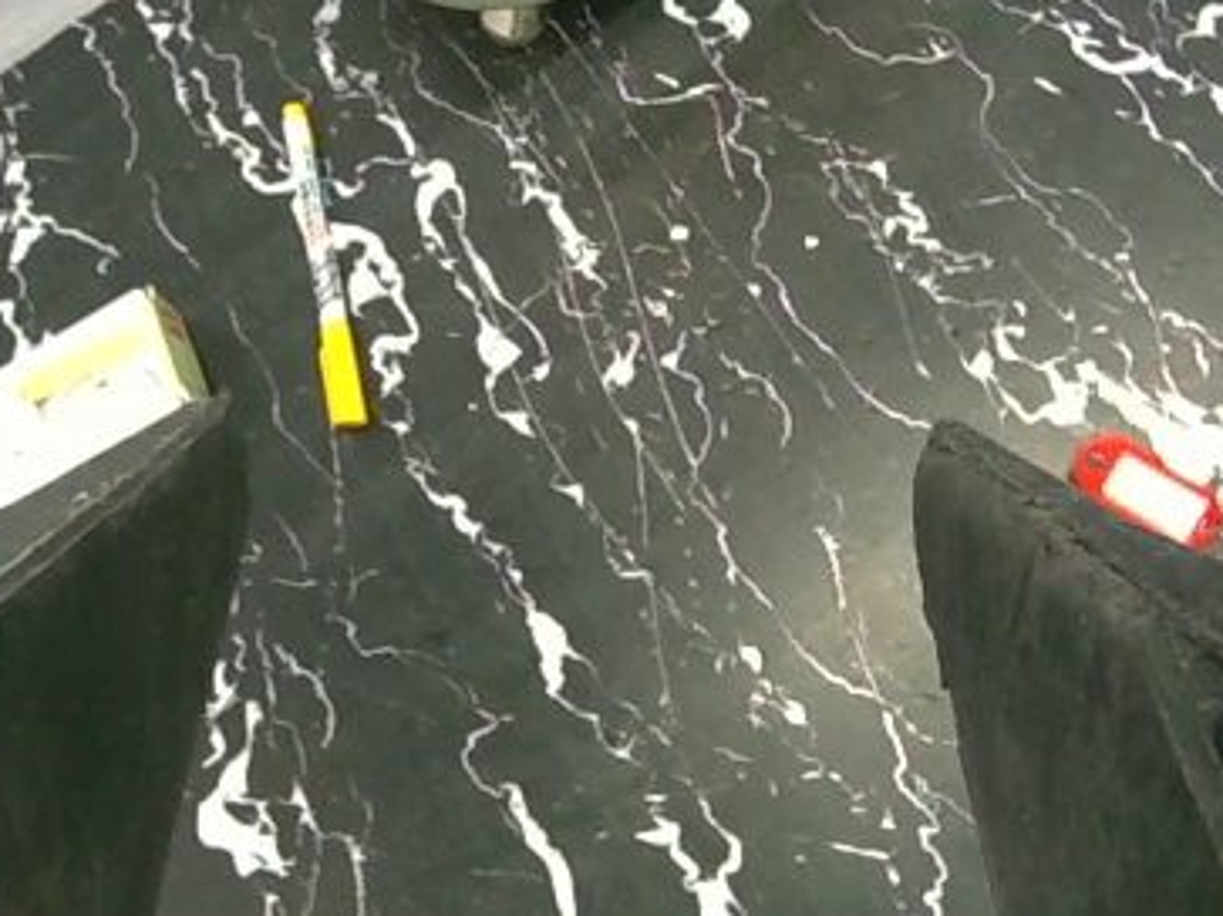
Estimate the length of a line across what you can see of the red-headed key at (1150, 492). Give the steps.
Actual size ≈ 4.9 cm
Endpoints: (1080, 445), (1217, 537)
Size in the image = √((1217 - 1080)² + (537 - 445)²) = 165 px
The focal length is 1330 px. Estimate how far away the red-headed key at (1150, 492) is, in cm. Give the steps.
Depth = focal length · actual size / size in the image = 1330 · 4.9 / 165 = 39.5 cm
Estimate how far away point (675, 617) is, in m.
0.443
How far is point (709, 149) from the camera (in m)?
0.499
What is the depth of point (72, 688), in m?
0.101
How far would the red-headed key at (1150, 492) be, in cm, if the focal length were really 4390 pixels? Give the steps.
Depth = focal length · actual size / size in the image = 4390 · 4.9 / 165 = 130.4 cm
